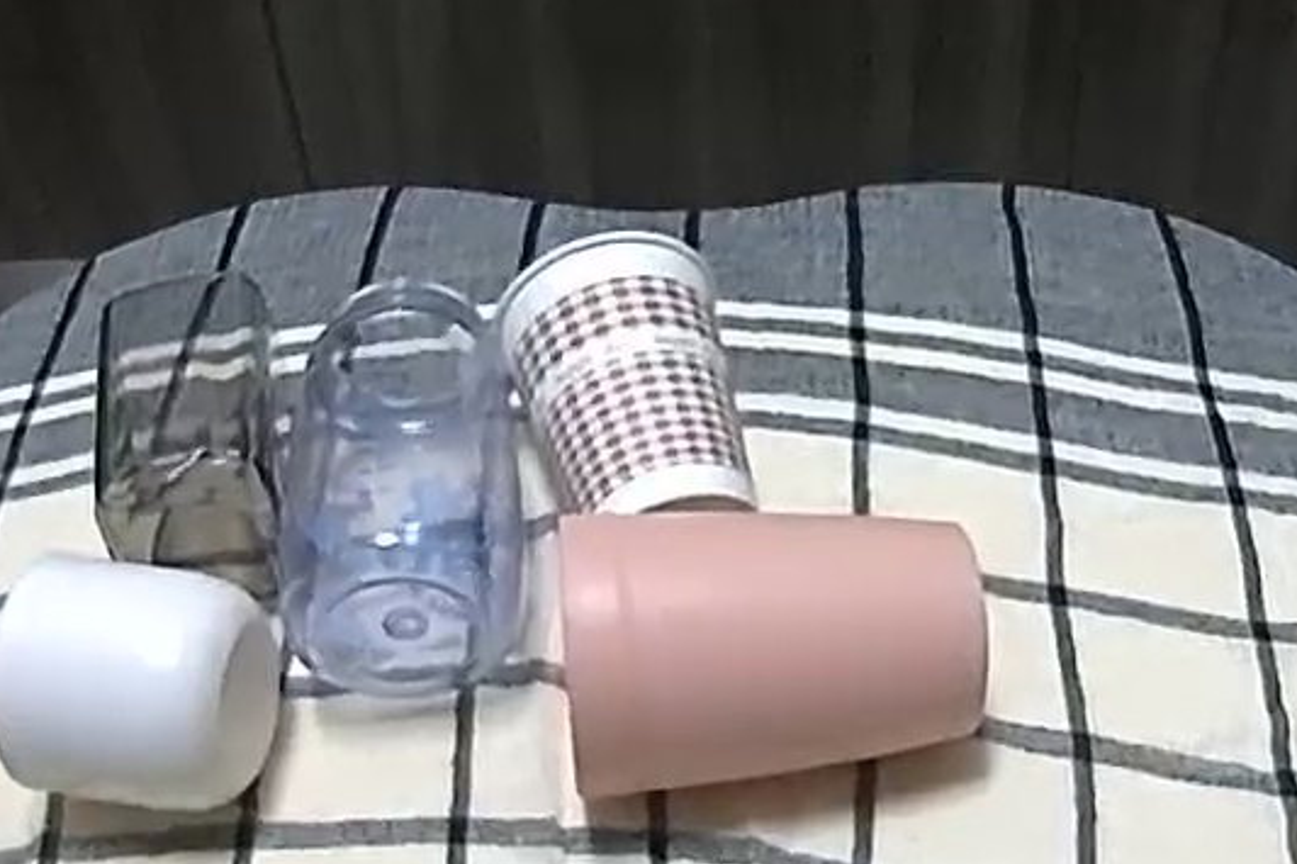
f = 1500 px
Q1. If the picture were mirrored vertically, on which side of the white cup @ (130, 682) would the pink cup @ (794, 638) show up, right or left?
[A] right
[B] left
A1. [A] right

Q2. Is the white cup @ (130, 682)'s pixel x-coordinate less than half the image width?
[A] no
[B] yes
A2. [B] yes

